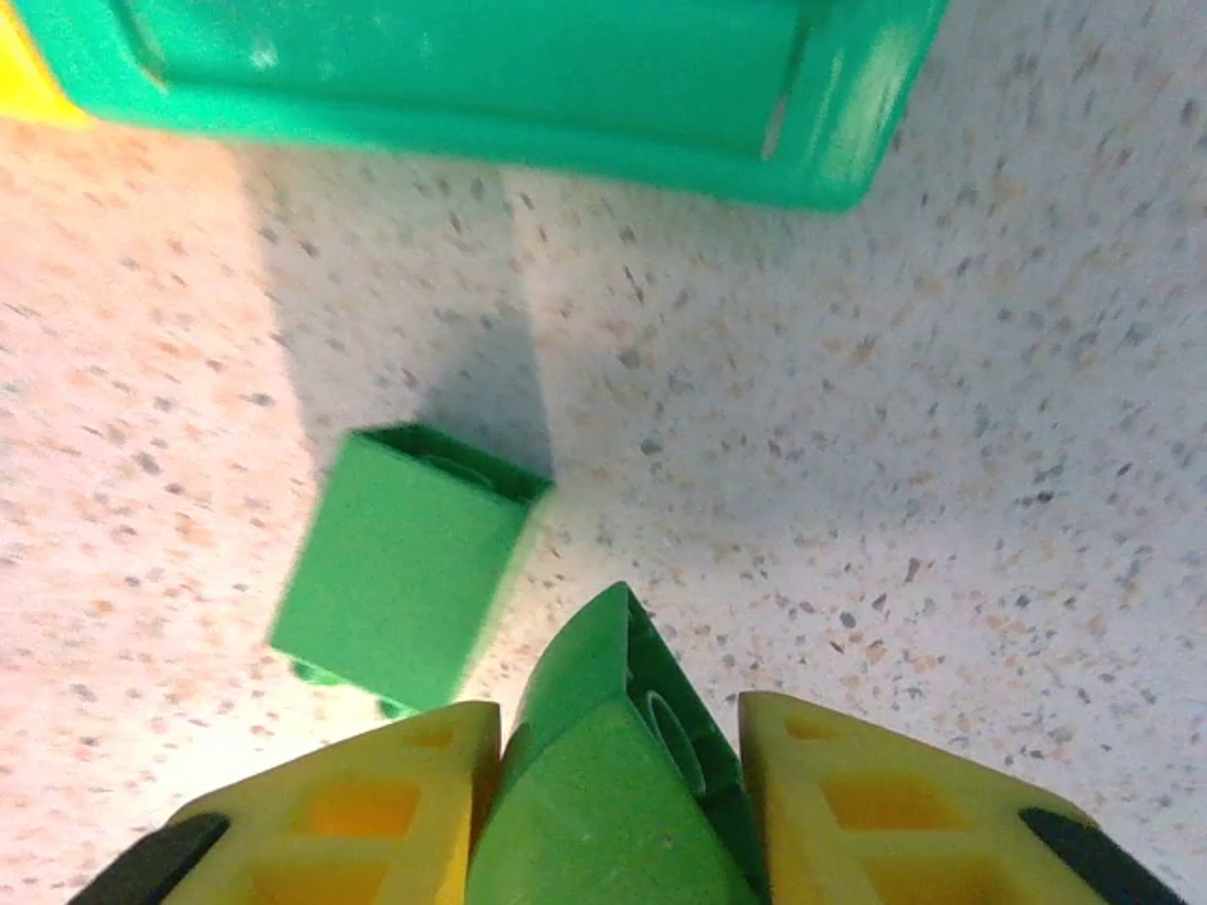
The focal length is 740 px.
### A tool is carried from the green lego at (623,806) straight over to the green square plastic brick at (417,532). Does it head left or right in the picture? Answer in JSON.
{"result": "left"}

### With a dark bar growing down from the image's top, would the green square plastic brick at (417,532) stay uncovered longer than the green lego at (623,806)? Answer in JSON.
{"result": "no"}

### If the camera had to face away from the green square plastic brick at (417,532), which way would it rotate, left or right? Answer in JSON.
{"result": "right"}

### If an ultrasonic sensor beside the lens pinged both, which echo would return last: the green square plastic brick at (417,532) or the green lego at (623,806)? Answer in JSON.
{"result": "the green square plastic brick"}

